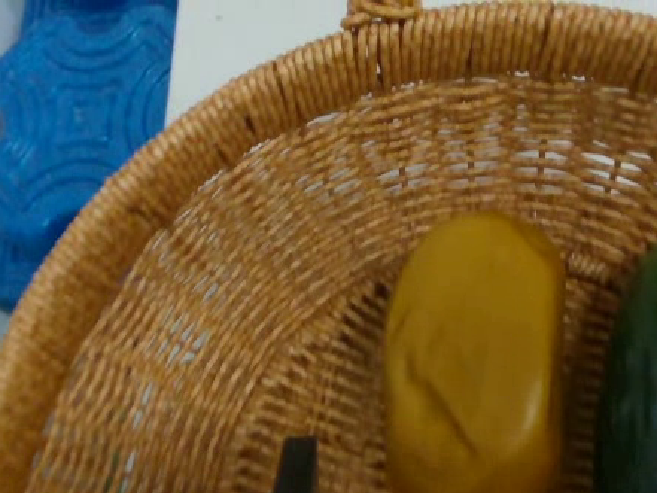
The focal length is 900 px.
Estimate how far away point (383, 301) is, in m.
0.30
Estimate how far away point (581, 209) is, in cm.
28.7
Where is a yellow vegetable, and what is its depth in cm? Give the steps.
Pixel: (474, 320)
Edge pixels: (384, 375), (559, 378)
Apparent size = √((559 − 384)² + (378 − 375)²) = 175 px
True size ≈ 4.7 cm
Depth = focal length × true size / apparent size = 900 × 4.7 / 175 = 24.2 cm
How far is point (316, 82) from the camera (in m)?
0.25
